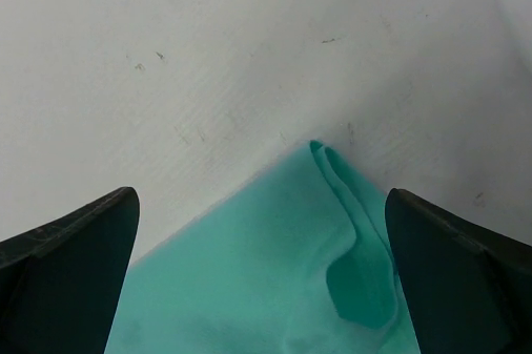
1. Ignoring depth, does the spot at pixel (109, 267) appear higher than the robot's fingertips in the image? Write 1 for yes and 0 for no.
0
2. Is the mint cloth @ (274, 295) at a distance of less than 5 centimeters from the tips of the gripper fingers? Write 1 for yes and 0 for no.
0
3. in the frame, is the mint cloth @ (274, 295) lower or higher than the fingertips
lower
